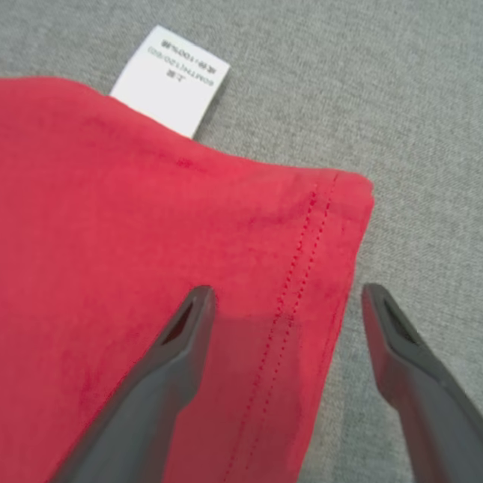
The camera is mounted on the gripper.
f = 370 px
Prompt: For my lab report, what is the width of the care label? [mm]
Response: 26 mm

Prompt: I need the actual distance from the care label at x=171, y=76 to the red garment at x=19, y=220, not the on-screen one. [mm]
Response: 62 mm

Prompt: the depth at the care label? [mm]
Response: 114 mm

